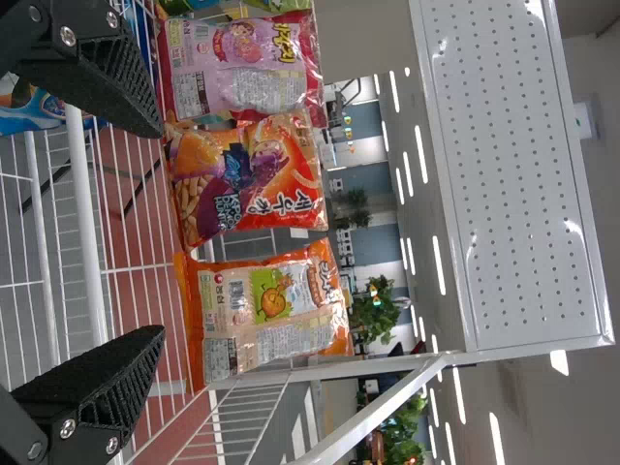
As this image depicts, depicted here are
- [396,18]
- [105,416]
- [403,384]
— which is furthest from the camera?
[396,18]

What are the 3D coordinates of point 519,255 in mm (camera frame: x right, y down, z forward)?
(281, 34, 519)

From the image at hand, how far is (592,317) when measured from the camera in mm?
509

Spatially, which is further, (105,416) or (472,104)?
(472,104)

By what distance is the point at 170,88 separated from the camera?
0.481 meters

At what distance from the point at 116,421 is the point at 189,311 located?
35.8 centimetres

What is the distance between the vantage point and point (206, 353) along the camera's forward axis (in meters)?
0.448

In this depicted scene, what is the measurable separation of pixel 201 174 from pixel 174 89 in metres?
0.118

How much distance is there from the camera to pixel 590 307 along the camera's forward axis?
0.509 m

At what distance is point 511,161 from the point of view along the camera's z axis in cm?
51.9

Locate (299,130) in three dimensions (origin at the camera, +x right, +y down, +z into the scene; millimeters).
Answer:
(-19, -134, 512)

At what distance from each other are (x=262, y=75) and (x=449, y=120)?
262 mm

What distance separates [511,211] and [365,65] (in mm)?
1850

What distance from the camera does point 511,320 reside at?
20.46 inches

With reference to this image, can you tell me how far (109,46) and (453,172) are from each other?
480 mm

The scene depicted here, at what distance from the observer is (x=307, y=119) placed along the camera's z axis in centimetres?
52.3

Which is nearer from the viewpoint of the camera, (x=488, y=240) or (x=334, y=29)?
(x=488, y=240)

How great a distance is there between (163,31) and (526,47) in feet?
1.584

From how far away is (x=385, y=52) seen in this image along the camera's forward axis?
6.612 feet

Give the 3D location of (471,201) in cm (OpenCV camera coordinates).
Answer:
(21.6, -3.9, 52.5)

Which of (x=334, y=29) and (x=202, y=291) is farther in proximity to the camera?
(x=334, y=29)

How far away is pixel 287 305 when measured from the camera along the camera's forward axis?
48.5 cm

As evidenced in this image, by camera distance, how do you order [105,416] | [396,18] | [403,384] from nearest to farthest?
[105,416]
[403,384]
[396,18]
